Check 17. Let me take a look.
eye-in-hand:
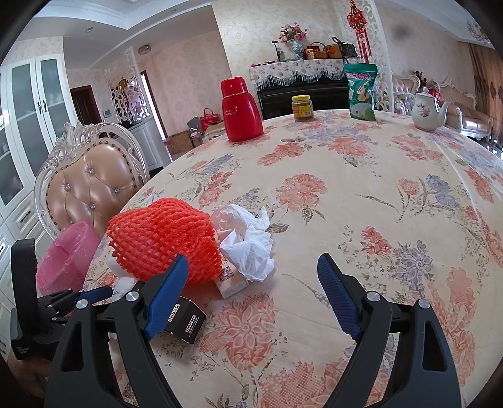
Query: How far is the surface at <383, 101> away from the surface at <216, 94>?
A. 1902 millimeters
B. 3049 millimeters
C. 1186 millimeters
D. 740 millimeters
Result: B
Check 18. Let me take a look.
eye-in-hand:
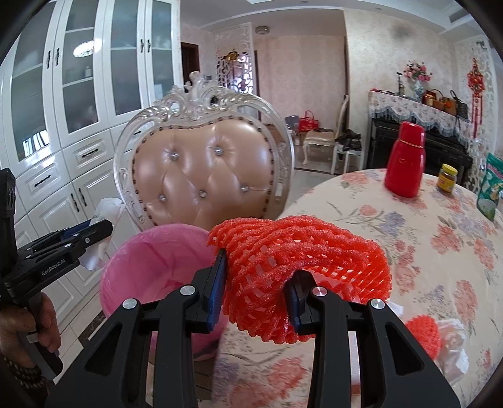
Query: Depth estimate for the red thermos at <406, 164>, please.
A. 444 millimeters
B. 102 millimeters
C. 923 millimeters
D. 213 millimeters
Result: A
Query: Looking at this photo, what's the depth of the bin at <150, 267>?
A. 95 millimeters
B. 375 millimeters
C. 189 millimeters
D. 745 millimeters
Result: B
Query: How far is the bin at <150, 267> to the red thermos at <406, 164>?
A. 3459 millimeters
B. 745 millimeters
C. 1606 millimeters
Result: B
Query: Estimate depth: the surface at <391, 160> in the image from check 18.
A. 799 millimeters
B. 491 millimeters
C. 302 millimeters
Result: B
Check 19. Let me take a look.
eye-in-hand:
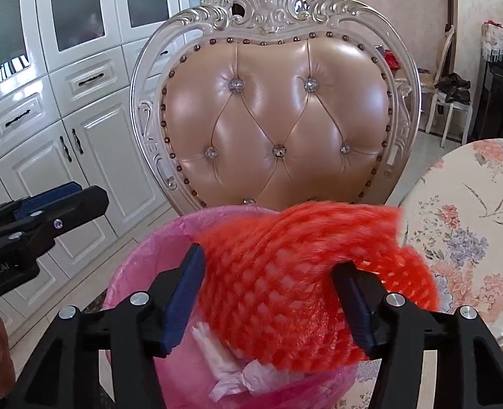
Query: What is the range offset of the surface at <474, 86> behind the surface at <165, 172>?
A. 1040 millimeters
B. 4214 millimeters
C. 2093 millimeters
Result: A
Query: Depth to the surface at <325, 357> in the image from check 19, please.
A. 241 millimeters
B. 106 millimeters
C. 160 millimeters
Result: B
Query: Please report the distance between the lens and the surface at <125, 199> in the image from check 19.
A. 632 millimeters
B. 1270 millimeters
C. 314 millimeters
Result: B
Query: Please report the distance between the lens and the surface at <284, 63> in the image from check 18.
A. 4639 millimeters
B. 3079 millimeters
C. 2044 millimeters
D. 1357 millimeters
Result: B
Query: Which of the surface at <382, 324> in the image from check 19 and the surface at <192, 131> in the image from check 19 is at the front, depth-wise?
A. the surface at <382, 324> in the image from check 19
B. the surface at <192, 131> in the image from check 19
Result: A
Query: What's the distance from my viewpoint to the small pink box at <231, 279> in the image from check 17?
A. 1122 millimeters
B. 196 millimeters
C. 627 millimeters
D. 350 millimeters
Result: B
